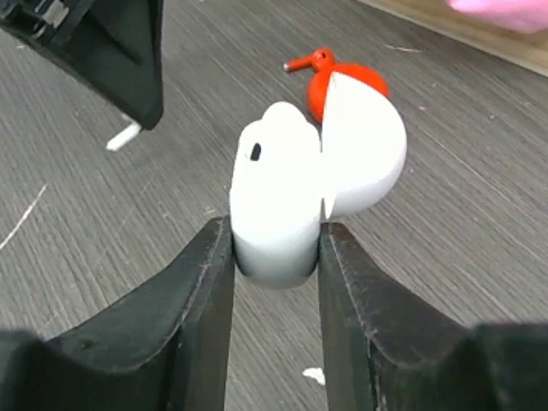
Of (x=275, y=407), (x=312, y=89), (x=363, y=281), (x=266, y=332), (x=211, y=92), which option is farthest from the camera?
(x=211, y=92)

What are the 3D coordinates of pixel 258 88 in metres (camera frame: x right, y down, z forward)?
(-0.010, -0.076, 0.384)

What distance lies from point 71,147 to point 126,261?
0.093 m

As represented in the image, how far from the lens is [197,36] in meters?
0.423

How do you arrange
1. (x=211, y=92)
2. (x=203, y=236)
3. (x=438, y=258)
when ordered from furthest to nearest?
(x=211, y=92) > (x=438, y=258) > (x=203, y=236)

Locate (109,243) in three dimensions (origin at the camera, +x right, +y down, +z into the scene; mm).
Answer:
(-83, 19, 310)

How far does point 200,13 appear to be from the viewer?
441mm

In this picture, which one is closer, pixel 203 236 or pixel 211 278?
pixel 211 278

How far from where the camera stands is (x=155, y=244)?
0.309 meters

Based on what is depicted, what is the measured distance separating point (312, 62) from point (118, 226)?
165 mm

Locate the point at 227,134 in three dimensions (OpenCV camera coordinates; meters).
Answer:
(-0.027, -0.043, 0.359)

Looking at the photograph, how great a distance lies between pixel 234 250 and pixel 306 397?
0.139 m

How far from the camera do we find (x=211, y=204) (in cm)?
32.5

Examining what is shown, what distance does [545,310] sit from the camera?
27.8 centimetres

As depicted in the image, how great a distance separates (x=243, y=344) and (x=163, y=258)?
0.205 ft

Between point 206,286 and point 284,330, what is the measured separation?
0.180 meters

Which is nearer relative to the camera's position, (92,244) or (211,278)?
(211,278)

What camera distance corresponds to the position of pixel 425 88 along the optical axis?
1.243ft

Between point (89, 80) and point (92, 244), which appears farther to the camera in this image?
point (92, 244)

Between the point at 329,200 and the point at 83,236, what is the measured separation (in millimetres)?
216

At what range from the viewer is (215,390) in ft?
0.368

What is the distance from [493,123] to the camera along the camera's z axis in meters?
0.357

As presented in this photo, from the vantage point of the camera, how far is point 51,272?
0.300 metres
